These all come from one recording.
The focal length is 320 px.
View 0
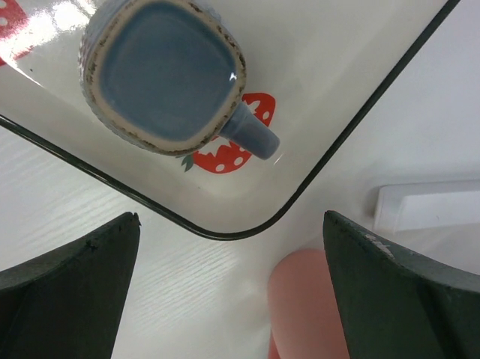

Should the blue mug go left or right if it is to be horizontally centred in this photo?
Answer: right
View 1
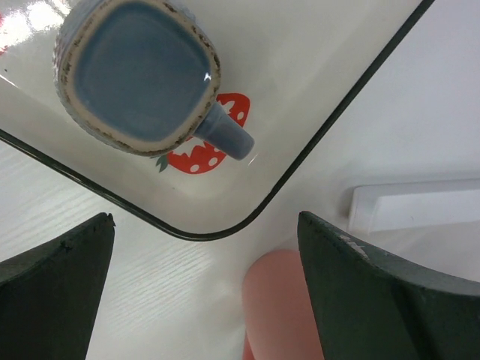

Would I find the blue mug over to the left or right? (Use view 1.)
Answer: left
